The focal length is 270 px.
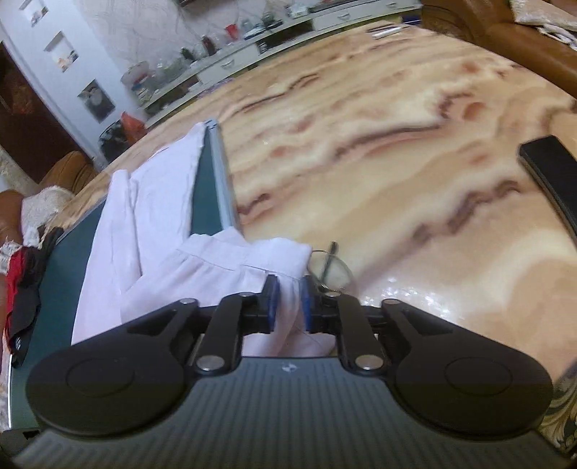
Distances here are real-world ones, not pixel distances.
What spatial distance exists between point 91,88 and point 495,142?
262.6 cm

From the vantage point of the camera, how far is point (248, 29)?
1624 mm

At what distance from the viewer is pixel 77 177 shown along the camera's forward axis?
1.39m

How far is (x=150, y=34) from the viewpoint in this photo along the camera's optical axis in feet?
4.74

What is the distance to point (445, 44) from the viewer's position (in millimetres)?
389

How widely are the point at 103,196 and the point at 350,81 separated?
66.2 centimetres

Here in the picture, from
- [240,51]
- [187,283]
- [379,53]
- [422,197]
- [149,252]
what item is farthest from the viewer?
[240,51]

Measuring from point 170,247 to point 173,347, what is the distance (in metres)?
0.27

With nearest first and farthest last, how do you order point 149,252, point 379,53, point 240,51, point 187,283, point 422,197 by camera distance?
point 187,283, point 422,197, point 149,252, point 379,53, point 240,51

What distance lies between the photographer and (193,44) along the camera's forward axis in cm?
163.2

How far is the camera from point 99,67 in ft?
4.78

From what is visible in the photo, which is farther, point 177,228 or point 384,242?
point 177,228

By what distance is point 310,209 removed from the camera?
27.1cm

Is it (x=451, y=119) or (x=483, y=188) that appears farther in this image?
(x=451, y=119)

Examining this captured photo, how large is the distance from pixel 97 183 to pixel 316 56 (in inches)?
29.57

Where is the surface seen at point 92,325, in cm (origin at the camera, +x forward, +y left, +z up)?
(27.1, 27.2, -12.6)

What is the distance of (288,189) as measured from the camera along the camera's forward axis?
11.76 inches

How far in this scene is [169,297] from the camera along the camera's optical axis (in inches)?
7.42

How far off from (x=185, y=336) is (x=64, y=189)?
185.2 cm

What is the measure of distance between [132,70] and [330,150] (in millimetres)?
2189

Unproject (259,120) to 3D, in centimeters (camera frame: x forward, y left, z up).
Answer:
(42.6, 5.8, 19.0)

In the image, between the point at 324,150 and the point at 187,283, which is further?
the point at 324,150

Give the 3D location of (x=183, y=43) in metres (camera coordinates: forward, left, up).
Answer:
(1.599, 0.875, 1.491)
